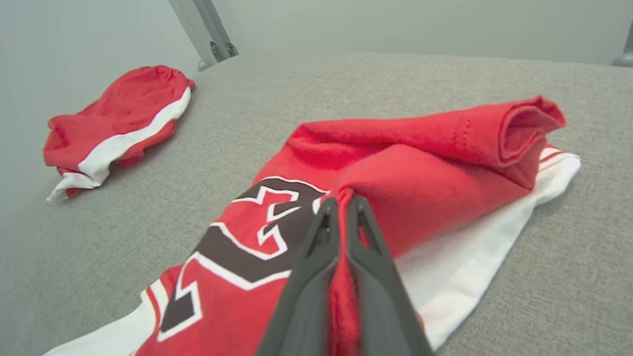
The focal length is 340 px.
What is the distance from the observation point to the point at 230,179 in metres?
0.299

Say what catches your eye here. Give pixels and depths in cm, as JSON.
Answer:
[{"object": "garment", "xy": [435, 167], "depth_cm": 14.2}]

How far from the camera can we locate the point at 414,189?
12.9 centimetres

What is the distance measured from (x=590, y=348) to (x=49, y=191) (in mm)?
528

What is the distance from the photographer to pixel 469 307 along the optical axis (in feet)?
0.531

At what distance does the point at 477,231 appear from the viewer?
7.17 inches

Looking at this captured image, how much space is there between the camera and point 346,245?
8.4 cm

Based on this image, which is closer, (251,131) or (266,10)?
(251,131)

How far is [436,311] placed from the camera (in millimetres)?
163

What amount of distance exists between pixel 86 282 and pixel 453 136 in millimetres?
295

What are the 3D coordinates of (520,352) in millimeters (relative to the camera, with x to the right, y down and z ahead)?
(91, 78, 144)

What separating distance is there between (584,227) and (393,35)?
618 millimetres

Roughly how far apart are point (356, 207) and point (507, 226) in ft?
0.412

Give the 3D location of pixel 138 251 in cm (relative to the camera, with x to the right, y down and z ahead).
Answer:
(-14.2, 5.9, 27.5)

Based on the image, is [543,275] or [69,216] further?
[69,216]

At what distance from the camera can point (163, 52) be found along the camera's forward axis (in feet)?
2.806

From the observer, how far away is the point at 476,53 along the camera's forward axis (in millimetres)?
616

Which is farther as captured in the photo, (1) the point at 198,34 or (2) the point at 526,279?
(1) the point at 198,34
